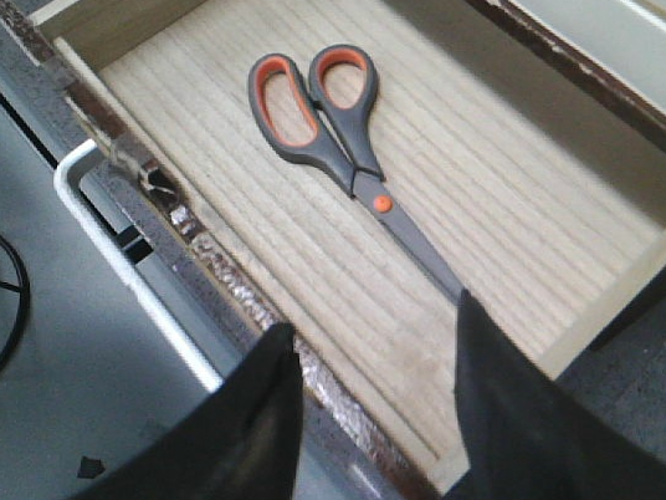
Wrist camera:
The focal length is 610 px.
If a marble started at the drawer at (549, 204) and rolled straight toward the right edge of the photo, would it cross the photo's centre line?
no

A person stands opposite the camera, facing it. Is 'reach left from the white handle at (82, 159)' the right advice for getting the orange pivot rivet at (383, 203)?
yes

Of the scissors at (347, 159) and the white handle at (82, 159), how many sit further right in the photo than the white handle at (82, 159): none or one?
one

